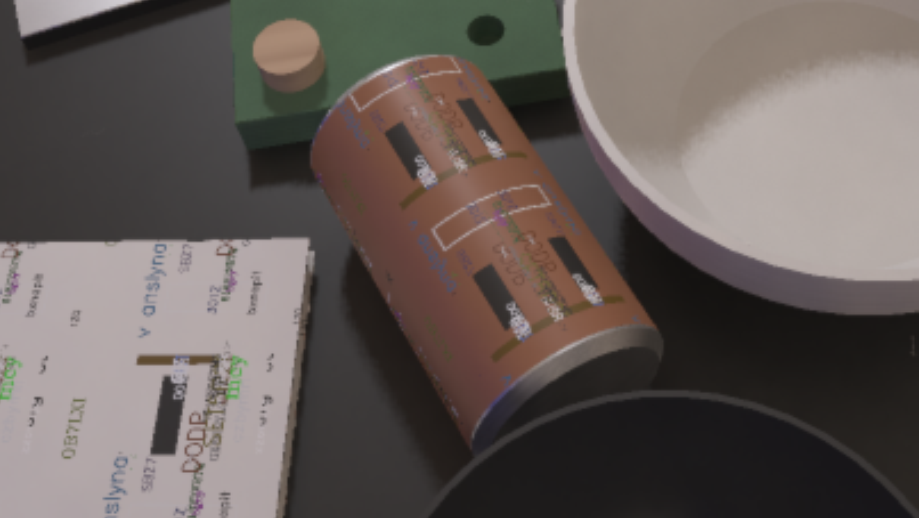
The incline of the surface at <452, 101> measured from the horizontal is 25°.
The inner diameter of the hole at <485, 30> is 0.014 m.
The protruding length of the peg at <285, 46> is 0.012 m.
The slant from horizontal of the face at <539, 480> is 63°.
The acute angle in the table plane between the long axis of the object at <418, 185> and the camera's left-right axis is 62°.
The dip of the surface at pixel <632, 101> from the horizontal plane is 47°.
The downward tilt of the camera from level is 61°.
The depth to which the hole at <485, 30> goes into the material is 0.013 m.
